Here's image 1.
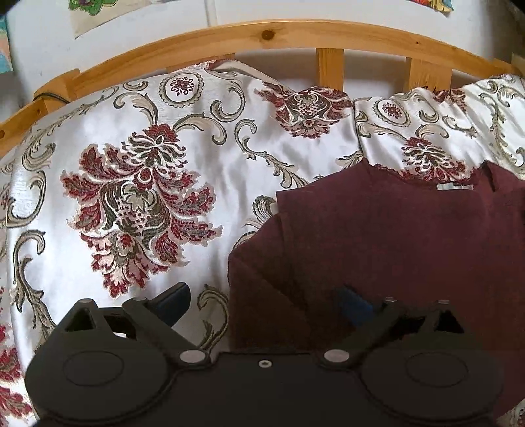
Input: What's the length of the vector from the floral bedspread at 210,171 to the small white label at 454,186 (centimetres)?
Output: 28.5
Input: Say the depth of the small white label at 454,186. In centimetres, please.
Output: 22.0
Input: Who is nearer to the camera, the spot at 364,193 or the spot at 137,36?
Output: spot at 364,193
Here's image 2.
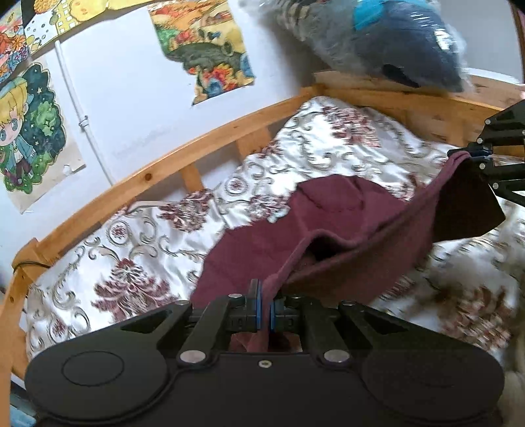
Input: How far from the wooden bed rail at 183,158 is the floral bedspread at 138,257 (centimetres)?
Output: 29.0
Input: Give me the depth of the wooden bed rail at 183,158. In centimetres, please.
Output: 62.0
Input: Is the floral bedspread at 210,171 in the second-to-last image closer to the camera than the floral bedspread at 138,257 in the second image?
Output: yes
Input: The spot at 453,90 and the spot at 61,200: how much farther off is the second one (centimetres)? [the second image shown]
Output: 14.2
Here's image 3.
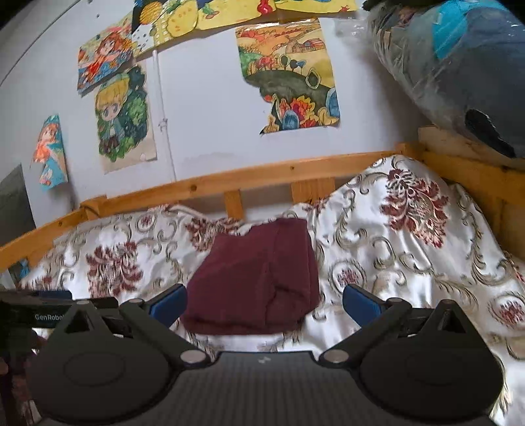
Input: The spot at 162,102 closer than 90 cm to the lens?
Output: yes
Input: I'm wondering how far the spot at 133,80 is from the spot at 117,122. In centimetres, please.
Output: 16.3
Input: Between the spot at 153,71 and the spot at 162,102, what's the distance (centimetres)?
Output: 12.9
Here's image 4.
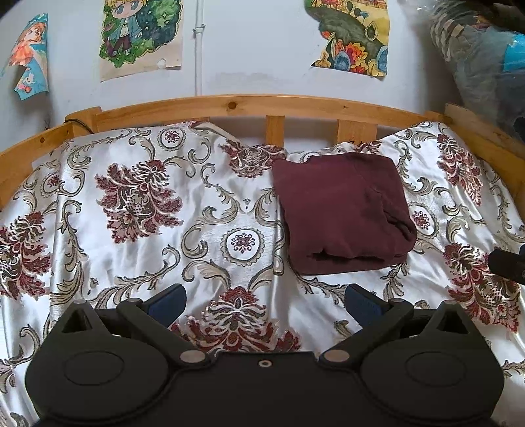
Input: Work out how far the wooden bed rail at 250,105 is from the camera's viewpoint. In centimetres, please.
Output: 54.6
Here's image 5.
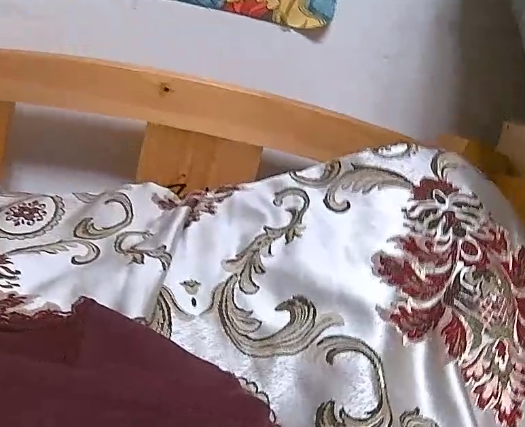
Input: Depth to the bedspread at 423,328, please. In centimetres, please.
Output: 28.7
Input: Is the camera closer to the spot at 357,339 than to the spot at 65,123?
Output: yes
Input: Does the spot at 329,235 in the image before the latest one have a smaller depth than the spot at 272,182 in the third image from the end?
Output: yes
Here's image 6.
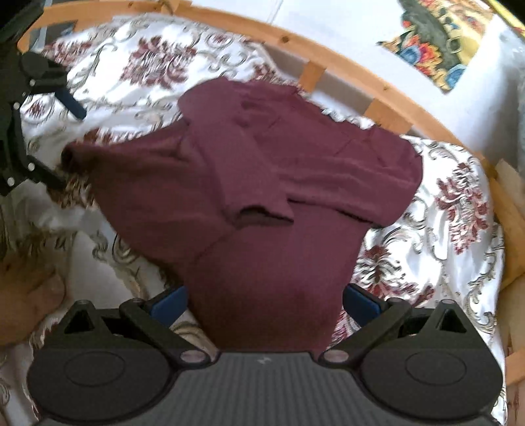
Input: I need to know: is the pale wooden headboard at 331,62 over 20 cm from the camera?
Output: yes
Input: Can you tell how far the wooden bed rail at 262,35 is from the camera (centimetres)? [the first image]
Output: 31.0
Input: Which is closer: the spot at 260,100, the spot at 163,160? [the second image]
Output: spot at 163,160
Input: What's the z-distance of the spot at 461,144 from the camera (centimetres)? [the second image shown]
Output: 47.1
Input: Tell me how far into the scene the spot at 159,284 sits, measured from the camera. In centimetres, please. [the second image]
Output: 45.7
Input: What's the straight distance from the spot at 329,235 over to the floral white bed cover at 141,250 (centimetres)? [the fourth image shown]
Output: 27.9
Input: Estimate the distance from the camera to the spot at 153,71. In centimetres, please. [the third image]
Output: 62.3
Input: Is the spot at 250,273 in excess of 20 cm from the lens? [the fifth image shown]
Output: yes
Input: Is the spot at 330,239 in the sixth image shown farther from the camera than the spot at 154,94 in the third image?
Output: no
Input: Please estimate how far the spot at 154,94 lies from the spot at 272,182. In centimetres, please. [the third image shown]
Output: 49.4
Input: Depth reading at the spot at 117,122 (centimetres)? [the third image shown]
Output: 69.0
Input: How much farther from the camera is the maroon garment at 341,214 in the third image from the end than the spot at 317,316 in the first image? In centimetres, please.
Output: 22.7
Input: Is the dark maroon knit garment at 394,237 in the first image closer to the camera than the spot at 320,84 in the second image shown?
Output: yes
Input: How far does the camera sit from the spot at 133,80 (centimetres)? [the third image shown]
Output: 63.5
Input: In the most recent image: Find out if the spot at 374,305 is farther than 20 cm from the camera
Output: no
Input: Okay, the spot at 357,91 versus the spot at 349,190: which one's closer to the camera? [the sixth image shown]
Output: spot at 349,190
